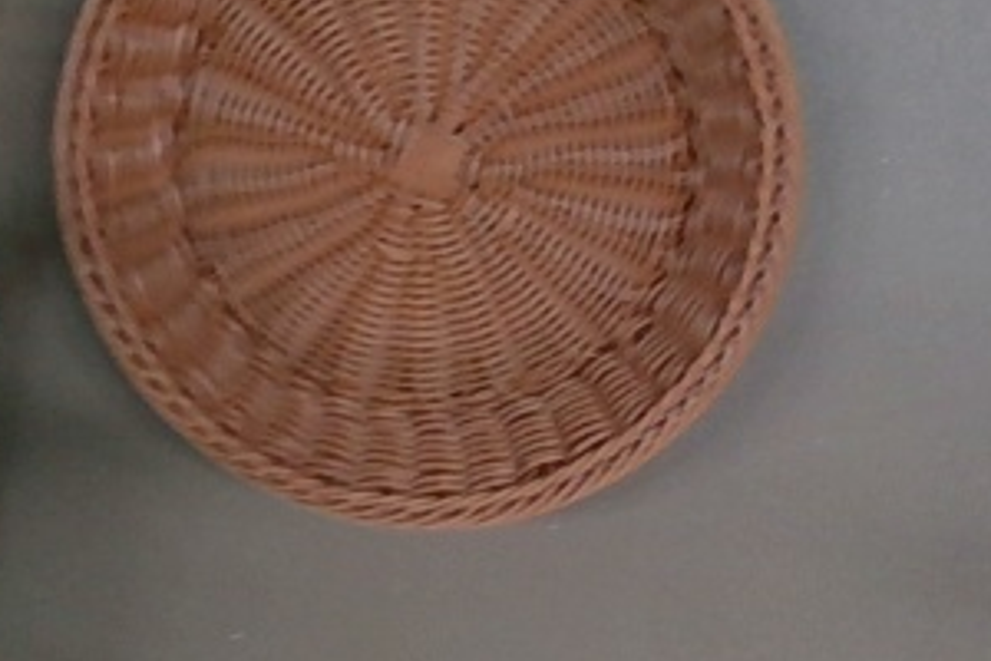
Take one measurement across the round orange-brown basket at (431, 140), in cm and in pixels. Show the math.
Physical span: about 28.7 cm
Opposite edges: (57, 152), (797, 152)
Apparent span = 797 - 57 = 740 px
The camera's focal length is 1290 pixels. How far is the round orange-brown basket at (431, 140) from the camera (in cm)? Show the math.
Distance from the camera = focal length * physical span / apparent span = 1290 * 28.7 / 740 = 50.0 cm
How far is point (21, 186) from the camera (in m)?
0.556
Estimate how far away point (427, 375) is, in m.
0.552
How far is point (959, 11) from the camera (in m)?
0.533
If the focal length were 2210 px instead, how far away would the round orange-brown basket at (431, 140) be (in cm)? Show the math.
Distance from the camera = focal length * physical span / apparent span = 2210 * 28.7 / 740 = 85.7 cm
